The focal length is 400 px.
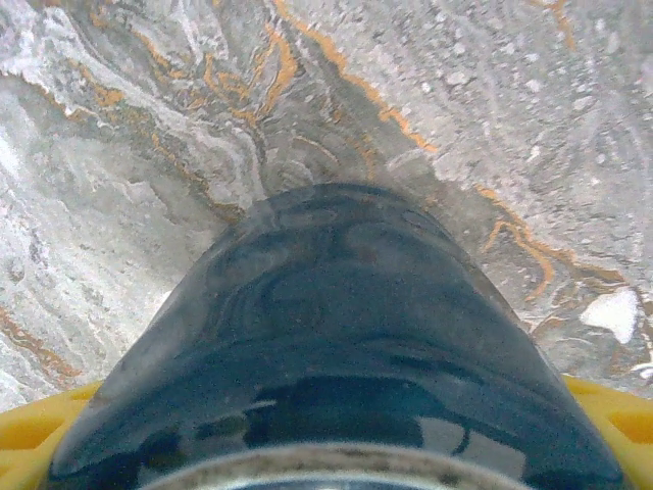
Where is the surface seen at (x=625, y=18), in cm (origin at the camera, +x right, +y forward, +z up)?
(8.3, 11.0, 6.3)

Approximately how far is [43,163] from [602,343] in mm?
189

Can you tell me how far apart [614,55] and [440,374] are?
0.377 feet

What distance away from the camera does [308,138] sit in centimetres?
11.5

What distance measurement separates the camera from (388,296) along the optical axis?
62mm

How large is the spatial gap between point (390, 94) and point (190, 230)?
0.07 meters

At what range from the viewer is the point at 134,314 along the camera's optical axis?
128mm

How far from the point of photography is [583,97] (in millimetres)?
115

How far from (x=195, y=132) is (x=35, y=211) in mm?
55

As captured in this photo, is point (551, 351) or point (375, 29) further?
point (551, 351)

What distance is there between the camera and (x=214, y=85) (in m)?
0.11

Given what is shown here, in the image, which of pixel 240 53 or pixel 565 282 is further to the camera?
pixel 565 282

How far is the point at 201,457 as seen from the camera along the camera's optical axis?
0.04 metres

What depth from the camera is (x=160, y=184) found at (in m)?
0.12

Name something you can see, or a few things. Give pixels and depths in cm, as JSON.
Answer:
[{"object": "dark blue mug", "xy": [327, 337], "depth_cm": 5.3}]

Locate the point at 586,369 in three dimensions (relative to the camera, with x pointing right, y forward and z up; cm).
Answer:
(9.2, 14.1, -4.4)

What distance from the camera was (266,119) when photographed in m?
0.11
